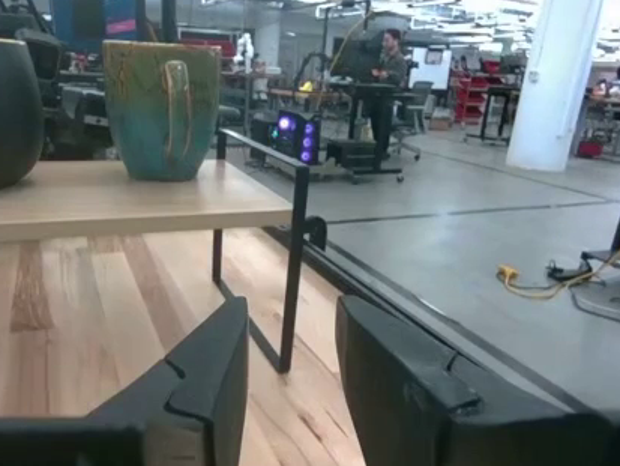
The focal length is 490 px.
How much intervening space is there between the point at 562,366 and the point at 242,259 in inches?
77.85

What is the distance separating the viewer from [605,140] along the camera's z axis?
5637 millimetres

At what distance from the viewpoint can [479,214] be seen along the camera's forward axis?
4.132 metres

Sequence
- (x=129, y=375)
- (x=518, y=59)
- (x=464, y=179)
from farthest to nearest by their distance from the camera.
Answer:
(x=518, y=59), (x=464, y=179), (x=129, y=375)

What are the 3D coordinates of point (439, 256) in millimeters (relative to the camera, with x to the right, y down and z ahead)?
(794, 145, 3191)

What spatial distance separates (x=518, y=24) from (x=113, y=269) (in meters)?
5.831

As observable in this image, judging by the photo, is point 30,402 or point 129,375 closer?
point 30,402

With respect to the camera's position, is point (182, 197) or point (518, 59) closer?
point (182, 197)

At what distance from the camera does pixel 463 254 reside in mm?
3268

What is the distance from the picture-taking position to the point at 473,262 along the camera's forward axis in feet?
10.328

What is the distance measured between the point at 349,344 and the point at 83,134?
0.494 metres

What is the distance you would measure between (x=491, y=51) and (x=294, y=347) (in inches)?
230.47

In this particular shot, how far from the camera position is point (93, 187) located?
36.5cm

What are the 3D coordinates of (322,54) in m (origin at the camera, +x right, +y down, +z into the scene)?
(0.100, -1.700, 4.680)

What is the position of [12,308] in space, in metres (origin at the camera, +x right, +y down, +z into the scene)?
(-0.299, 0.077, 0.454)

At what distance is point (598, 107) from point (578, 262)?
8.850ft

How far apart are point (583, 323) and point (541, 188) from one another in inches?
109.34

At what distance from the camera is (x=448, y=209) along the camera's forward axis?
164.01 inches

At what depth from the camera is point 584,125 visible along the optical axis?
5.744m

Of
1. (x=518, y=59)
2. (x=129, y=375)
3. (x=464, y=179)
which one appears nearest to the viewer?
(x=129, y=375)

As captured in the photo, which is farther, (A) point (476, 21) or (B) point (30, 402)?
(A) point (476, 21)

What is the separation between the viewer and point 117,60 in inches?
14.51

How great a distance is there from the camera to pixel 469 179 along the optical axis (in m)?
5.022
